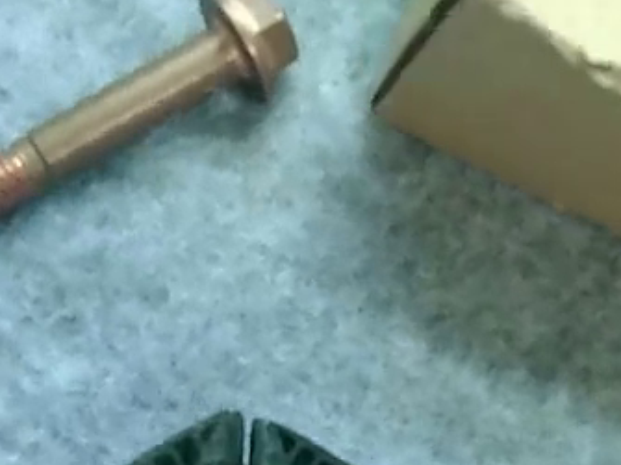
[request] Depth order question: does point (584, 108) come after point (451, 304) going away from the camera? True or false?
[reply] False
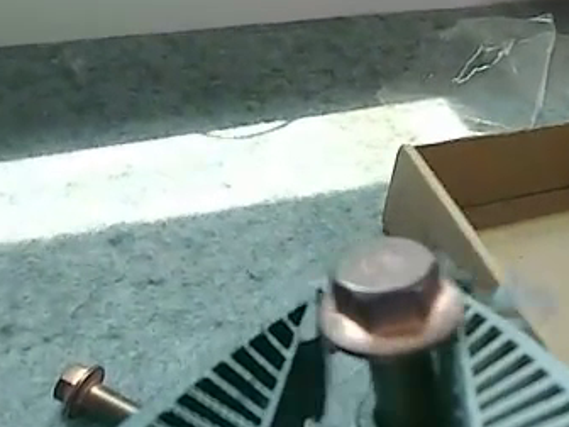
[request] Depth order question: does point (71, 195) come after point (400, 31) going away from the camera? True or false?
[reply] False
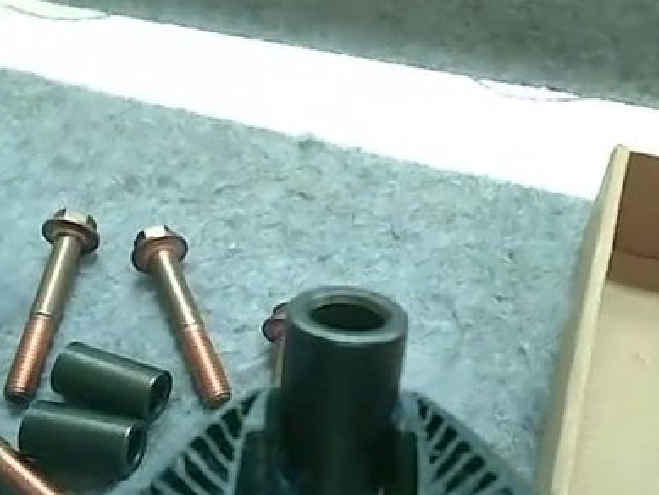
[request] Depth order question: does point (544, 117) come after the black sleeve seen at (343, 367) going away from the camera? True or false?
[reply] True
